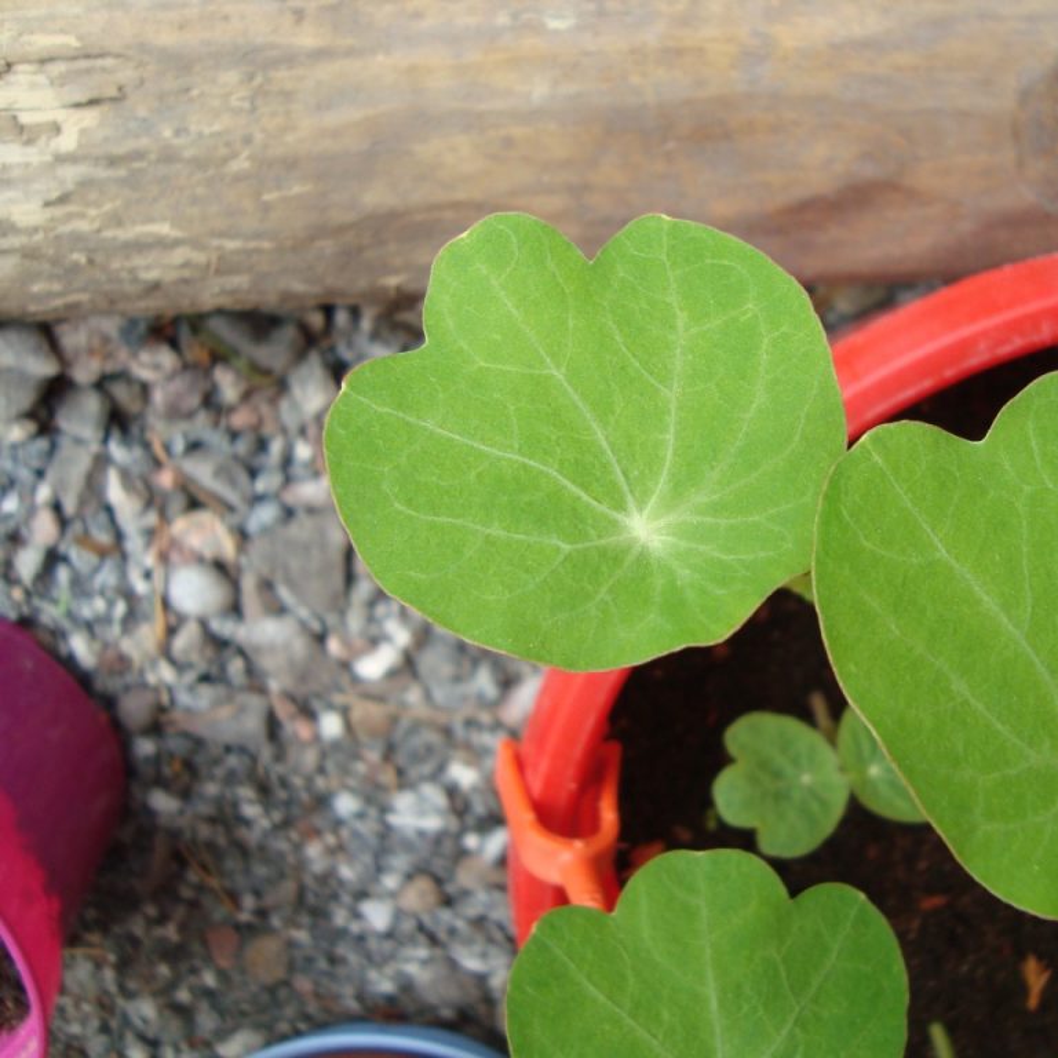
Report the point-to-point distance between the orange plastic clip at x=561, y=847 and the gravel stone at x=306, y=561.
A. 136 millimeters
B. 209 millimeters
A
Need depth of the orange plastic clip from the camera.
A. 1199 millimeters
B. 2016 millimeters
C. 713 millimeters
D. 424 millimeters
D
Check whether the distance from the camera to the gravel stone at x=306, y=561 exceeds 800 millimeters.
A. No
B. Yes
A
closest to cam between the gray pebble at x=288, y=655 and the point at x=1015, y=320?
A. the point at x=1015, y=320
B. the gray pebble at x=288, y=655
A
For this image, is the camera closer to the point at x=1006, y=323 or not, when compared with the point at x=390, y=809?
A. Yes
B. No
A
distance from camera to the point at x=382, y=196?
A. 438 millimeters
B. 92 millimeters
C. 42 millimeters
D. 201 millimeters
A
